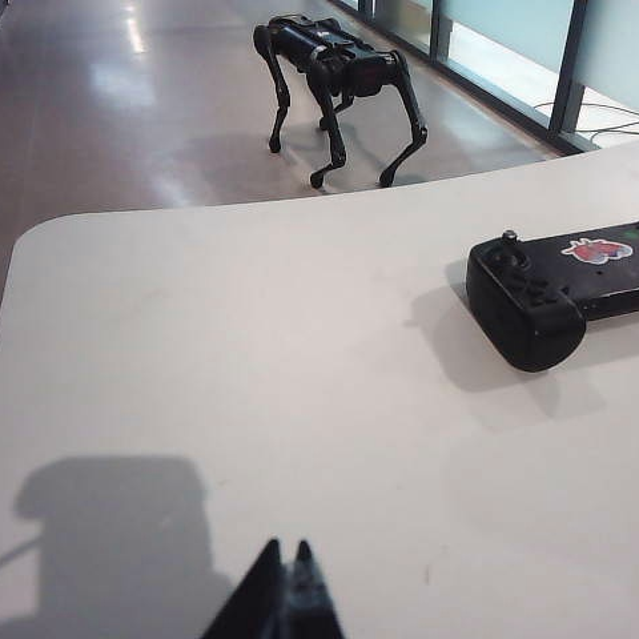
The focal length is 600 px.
the controller near (535, 292) left-right relation to gripper - right
